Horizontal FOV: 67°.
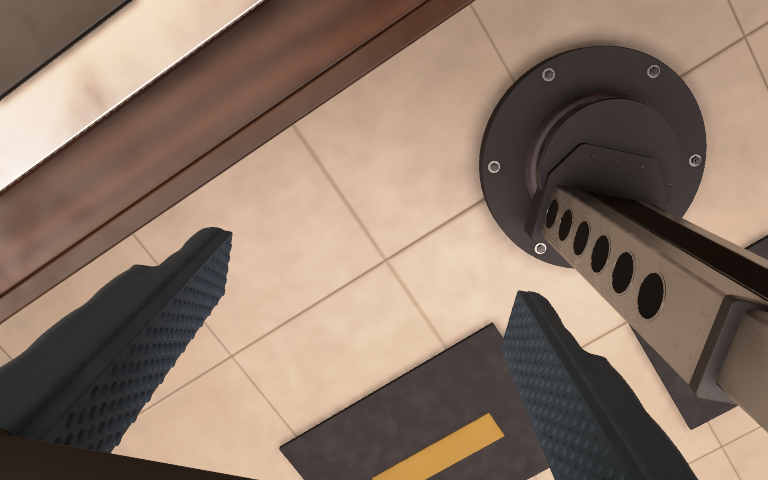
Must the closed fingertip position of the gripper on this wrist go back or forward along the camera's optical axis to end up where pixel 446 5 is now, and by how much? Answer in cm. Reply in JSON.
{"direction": "forward", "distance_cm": 13.4}

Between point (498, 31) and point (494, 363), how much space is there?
761mm

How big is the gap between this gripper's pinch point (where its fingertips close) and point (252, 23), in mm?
215

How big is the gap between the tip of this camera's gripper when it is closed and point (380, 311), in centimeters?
119.0

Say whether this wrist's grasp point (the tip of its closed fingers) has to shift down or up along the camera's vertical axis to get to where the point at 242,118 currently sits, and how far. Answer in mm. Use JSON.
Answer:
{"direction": "up", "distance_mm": 94}

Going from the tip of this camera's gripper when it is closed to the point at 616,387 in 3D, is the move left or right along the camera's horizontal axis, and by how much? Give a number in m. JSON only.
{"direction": "right", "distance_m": 0.063}

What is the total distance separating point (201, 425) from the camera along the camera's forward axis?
147.1 centimetres

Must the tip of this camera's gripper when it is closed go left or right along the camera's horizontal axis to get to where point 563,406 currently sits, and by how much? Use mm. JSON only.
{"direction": "right", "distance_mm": 51}

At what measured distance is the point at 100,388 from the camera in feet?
0.35

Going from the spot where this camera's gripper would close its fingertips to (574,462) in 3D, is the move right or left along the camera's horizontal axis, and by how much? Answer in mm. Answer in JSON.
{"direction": "right", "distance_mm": 49}

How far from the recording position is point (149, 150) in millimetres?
367

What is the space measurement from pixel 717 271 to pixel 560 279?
0.69m

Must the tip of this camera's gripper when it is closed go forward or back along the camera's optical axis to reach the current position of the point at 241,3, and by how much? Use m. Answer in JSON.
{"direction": "forward", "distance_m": 0.122}

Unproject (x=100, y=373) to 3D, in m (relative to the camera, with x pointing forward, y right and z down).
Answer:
(0.107, -0.052, 0.025)

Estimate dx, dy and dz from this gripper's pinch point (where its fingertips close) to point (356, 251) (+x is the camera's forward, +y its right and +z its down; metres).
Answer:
(1.138, -0.059, 0.008)

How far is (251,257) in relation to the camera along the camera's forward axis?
4.420ft

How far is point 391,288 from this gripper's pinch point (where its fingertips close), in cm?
116.8

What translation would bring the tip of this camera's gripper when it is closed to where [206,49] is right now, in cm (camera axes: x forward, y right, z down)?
(14.3, -10.2, -13.3)

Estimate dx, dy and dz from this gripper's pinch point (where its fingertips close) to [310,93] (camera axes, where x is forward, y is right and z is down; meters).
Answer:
(0.148, -0.040, -0.108)

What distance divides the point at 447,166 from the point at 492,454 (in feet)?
2.46
